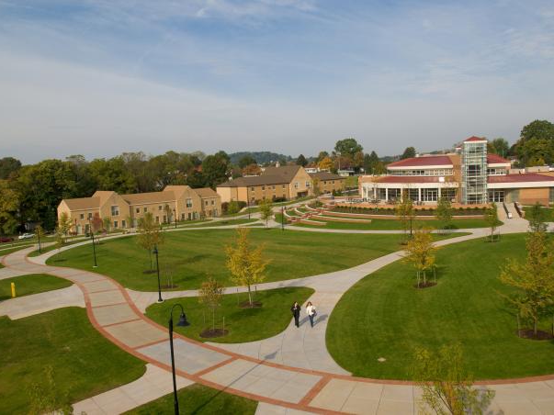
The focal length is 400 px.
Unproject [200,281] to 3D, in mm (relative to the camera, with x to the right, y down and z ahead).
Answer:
(-6508, 6310, 34218)

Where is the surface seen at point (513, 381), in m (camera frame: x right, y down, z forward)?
(9.06, 6.69, 15.81)

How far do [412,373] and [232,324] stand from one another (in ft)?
45.0

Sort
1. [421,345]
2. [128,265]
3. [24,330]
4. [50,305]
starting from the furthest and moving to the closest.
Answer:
[128,265] → [50,305] → [24,330] → [421,345]

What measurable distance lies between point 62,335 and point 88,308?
4.57m

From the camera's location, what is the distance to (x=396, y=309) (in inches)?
963

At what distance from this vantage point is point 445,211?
1950 inches

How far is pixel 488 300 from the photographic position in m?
24.4

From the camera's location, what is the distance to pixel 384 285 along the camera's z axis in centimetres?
2947

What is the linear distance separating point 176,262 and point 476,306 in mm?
28913

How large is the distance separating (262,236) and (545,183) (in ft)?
144

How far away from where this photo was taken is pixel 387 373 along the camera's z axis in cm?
1718

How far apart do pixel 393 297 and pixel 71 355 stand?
63.8 ft

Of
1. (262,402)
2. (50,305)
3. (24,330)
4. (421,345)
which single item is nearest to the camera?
(262,402)

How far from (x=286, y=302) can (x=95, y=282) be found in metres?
19.0

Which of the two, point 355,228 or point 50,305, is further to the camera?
point 355,228

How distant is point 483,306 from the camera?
23.7 m

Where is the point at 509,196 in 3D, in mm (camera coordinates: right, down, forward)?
(36844, -1801, 65306)

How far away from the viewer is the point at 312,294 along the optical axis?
28998mm

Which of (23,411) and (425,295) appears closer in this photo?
(23,411)

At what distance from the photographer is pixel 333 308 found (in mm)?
25606

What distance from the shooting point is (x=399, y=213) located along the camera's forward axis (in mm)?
48380

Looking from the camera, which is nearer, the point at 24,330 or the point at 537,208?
the point at 24,330
